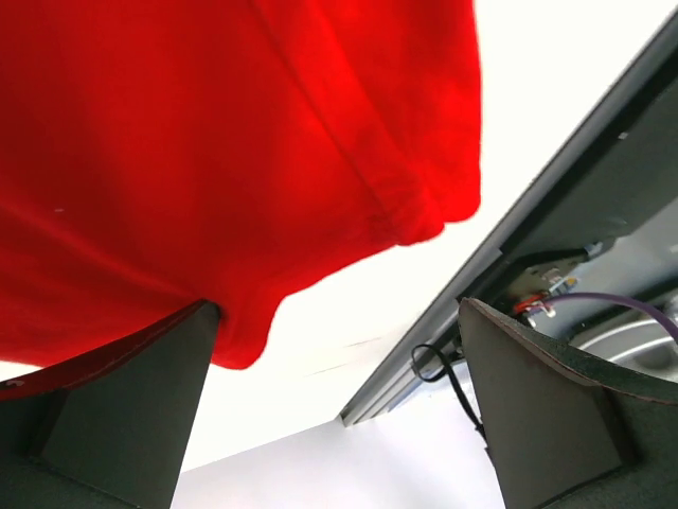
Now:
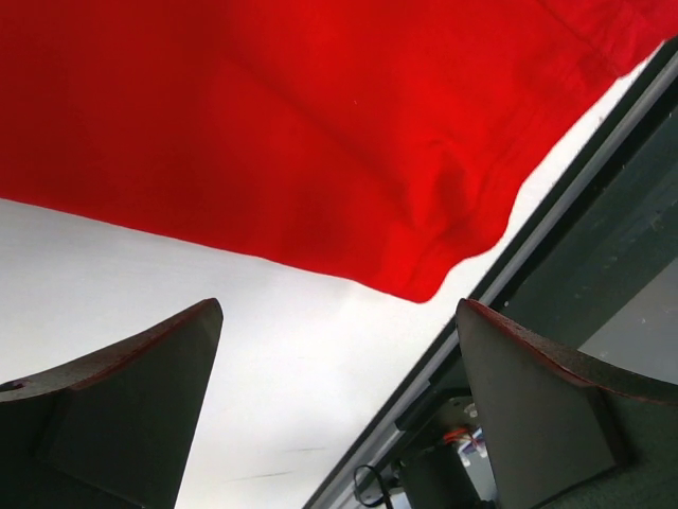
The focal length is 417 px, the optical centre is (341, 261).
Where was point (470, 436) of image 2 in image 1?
[543, 302]
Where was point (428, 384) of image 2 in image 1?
[499, 253]
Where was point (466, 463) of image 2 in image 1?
[532, 322]
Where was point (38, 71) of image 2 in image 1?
out of view
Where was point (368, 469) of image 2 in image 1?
[426, 347]
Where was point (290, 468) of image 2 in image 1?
[344, 361]
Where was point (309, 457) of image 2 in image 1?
[363, 349]
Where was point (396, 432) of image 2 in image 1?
[458, 308]
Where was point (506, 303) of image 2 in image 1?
[619, 133]
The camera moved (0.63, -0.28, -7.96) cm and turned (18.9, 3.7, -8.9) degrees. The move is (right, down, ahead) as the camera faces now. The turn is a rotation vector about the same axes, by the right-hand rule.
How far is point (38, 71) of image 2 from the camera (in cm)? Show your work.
Match in image 1: out of view, so can't triangulate
Depth ≈ 11.5 cm
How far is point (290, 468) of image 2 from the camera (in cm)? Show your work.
Match in image 1: (344, 361)
Lens distortion: small
With the camera's turn undone = (344, 361) rotated by (-18.9, -3.7, 8.9) degrees = (286, 522)
Parallax in y = 522 - 468 = 54 px
Pixels from centre = 522 - 261 = 261 px
Depth = (focal length · move down - pixels from centre · move ahead) / parallax = (417 · (-0.28) - 261 · (-7.96)) / 54 = (-116.76 - (-2077.56)) / 54 = 1960.8 / 54 = 36.3 cm
